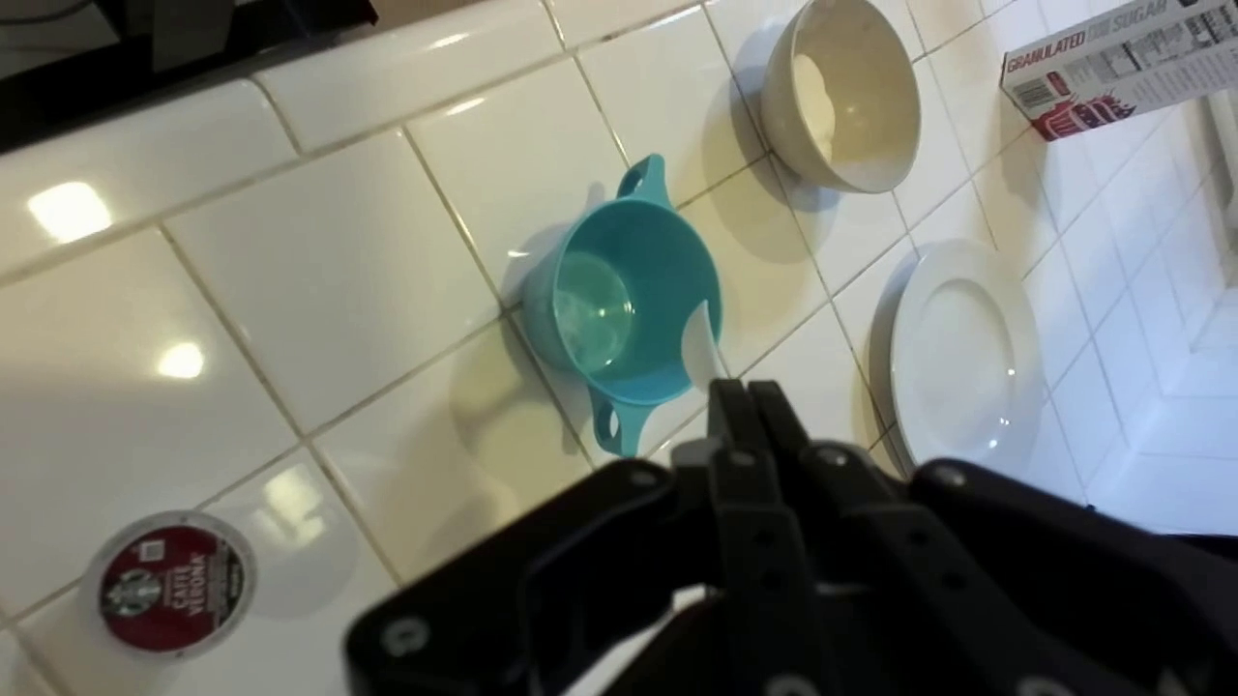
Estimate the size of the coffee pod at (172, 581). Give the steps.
Physical span: about 4.8 cm
Edges: (120, 532), (227, 634)
Span in pixels = sqrt((227 - 120)^2 + (634 - 532)^2) = 148 px
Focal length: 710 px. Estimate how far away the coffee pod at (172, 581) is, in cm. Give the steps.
Depth = focal length * physical span / span in pixels = 710 * 4.8 / 148 = 23.0 cm
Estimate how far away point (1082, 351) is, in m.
0.716
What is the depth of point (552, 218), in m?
0.376
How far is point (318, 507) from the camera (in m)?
0.303
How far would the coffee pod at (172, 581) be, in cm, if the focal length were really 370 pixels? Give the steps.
Depth = focal length * physical span / span in pixels = 370 * 4.8 / 148 = 12.0 cm
